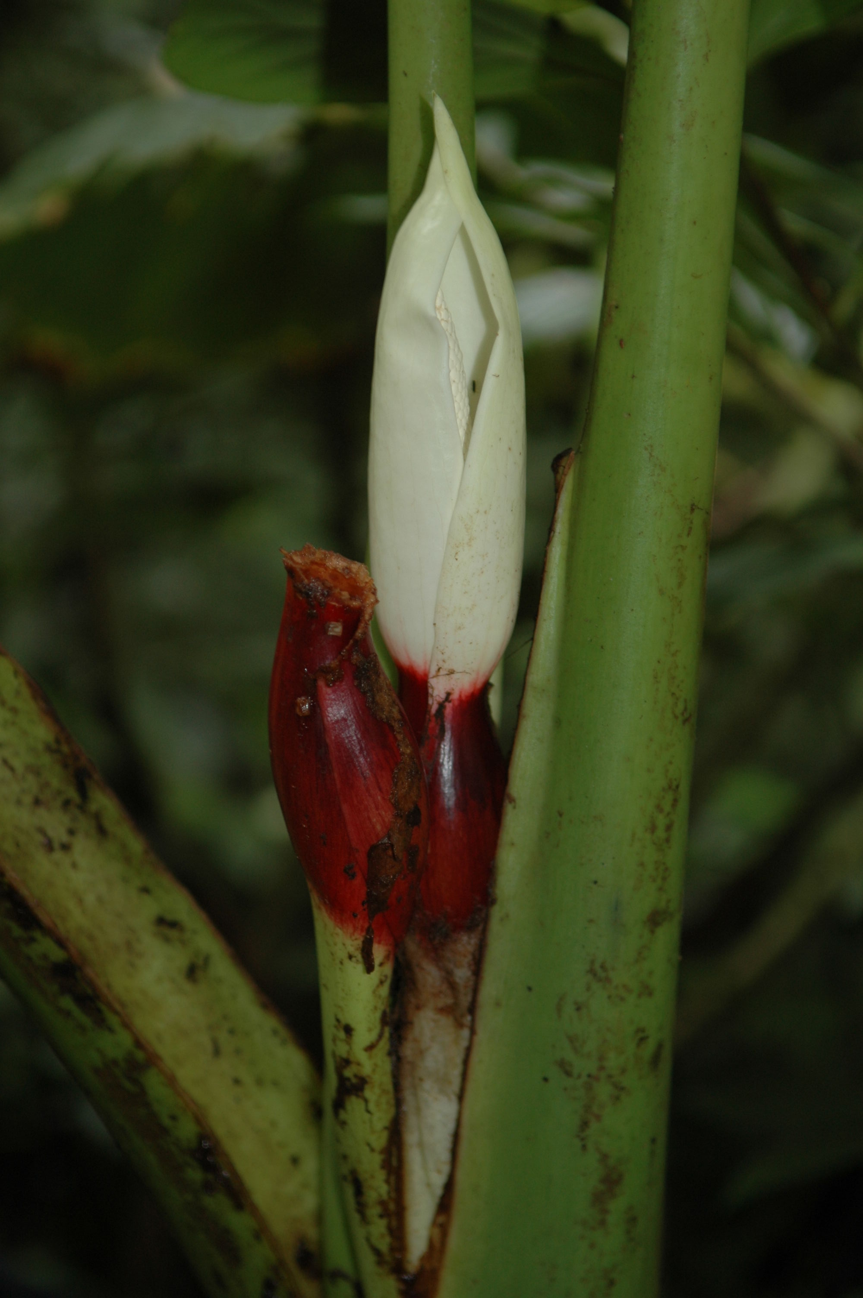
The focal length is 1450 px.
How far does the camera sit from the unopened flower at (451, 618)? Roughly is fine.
That's 26 centimetres.
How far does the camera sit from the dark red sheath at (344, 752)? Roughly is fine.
That's 25 centimetres.
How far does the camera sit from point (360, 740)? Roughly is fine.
That's 25 centimetres.
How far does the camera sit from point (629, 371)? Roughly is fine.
That's 24 centimetres.
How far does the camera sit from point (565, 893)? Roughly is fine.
That's 25 centimetres.
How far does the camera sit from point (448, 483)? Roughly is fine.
That's 25 centimetres.
